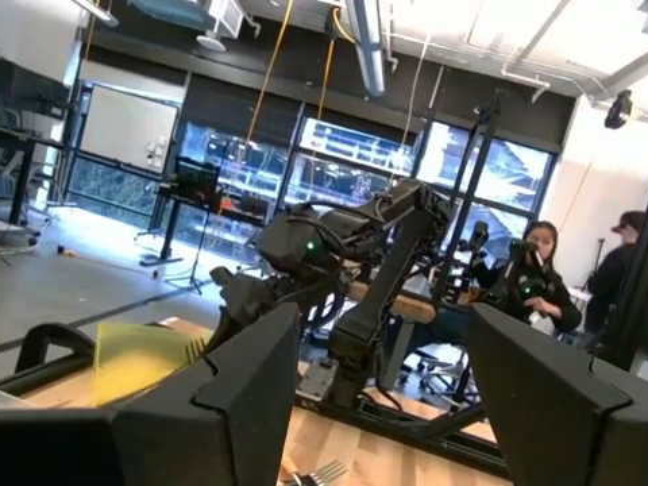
Of point column 550, row 45 and point column 155, row 358, the one in front from the camera's view is point column 155, row 358.
From the lens, point column 176, row 53 is about 491cm away.
The distance from the camera to point column 371, row 246 is 57cm.
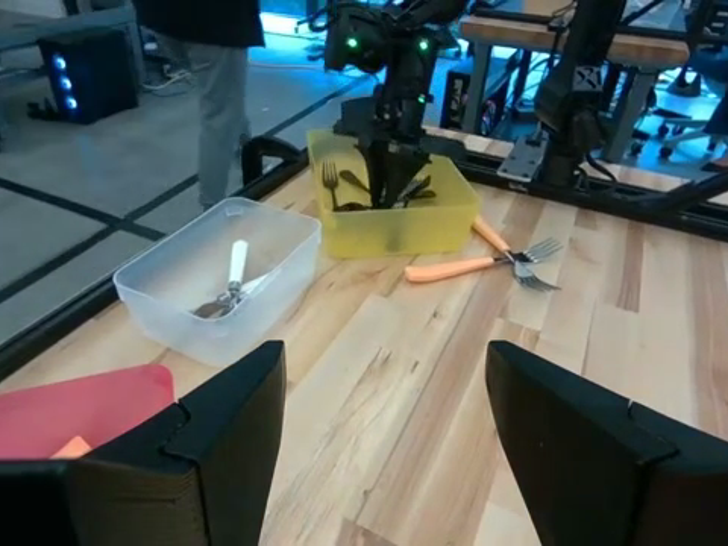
Of point column 596, row 366 and point column 251, row 402, the one in front from the camera's view is point column 251, row 402.
From the lens, point column 0, row 442 is about 33cm away.
The distance from the camera to point column 621, row 258 is 61cm.
